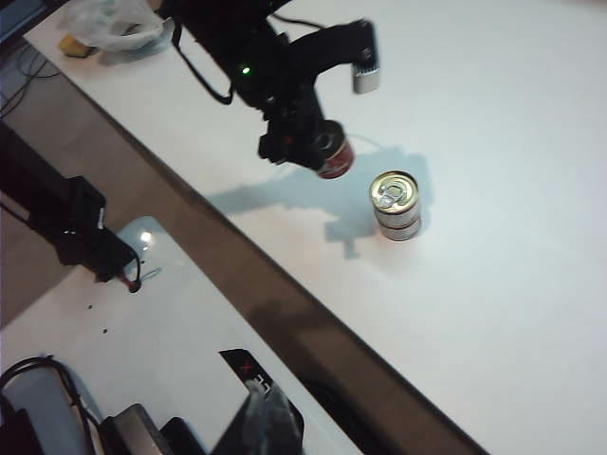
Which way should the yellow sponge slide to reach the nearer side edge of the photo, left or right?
Left
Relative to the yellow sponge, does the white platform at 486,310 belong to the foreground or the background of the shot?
The foreground
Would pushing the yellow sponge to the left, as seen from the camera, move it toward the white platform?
No
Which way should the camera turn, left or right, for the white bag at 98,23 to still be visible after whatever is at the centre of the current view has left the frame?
Left
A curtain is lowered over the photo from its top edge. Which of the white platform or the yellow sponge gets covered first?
The yellow sponge
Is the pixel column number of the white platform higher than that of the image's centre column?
Yes
